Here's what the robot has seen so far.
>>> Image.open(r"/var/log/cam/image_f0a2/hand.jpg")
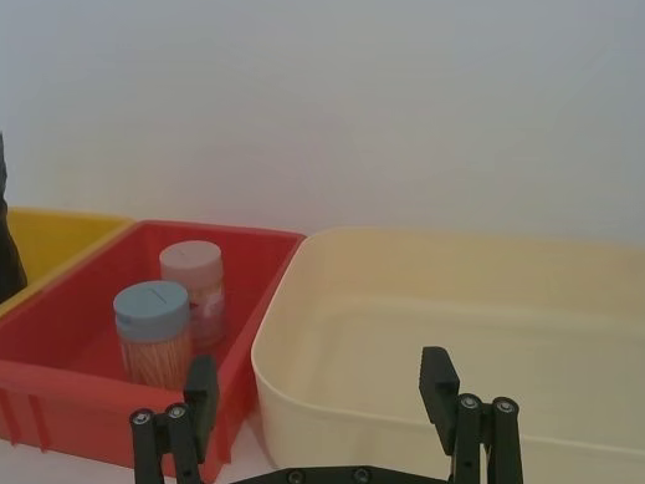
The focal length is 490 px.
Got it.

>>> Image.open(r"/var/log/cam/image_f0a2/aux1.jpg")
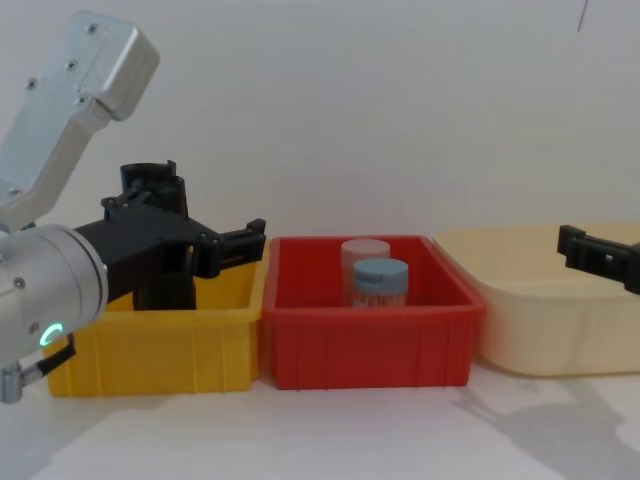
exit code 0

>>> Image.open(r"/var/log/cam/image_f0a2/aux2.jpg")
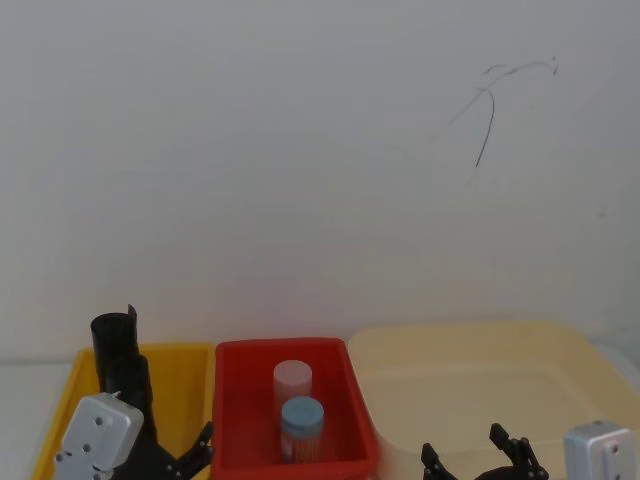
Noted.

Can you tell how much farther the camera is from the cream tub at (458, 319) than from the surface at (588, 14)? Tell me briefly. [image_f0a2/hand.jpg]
It's 73 millimeters deeper.

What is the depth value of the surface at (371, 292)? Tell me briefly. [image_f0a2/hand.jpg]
The surface at (371, 292) sits about 470 millimeters away.

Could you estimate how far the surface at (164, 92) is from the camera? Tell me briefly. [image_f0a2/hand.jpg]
Roughly 502 millimeters from the viewpoint.

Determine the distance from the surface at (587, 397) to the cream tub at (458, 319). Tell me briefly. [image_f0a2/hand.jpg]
My estimate is 118 millimeters.

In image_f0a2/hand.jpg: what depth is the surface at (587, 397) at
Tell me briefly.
Roughly 362 millimeters.

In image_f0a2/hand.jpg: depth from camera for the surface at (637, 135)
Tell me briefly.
Estimated at 402 millimeters.

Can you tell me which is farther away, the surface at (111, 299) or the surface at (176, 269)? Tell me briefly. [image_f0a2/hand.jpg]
The surface at (111, 299) is more distant.

